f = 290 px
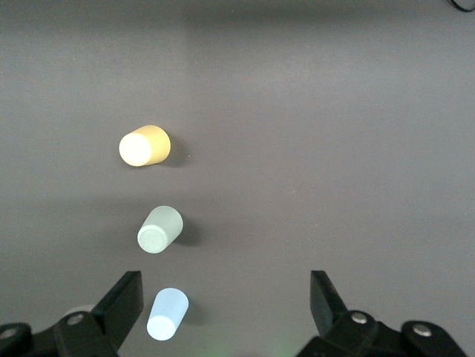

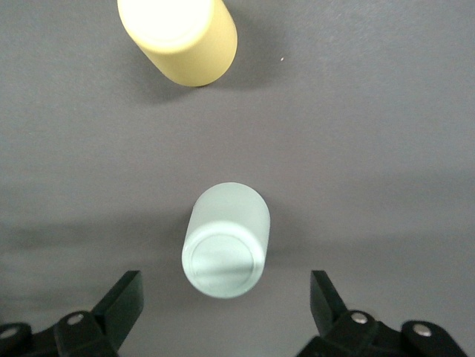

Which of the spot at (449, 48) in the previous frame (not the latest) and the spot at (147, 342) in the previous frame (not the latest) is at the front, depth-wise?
Looks like the spot at (449, 48) in the previous frame (not the latest).
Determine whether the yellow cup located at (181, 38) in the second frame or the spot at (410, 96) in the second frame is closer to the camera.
Should be the yellow cup located at (181, 38) in the second frame.
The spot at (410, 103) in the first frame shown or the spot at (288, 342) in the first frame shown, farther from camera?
The spot at (288, 342) in the first frame shown, I'd say.
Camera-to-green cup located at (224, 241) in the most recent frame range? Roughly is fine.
Its depth is about 7 inches.
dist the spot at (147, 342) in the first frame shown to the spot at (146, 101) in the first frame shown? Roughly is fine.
About 22 inches apart.
